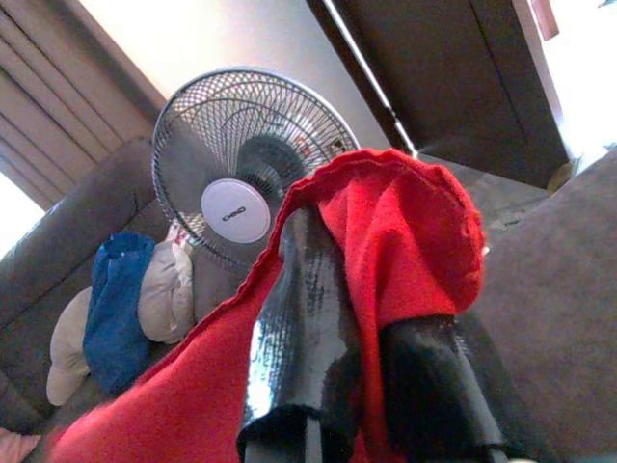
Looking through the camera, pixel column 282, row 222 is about 9 centimeters away.
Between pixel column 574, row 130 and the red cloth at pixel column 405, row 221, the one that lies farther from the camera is pixel column 574, row 130.
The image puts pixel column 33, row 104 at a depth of 140 centimeters.
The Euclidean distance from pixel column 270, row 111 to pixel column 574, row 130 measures 95 centimeters.
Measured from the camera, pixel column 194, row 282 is 103 centimeters away.
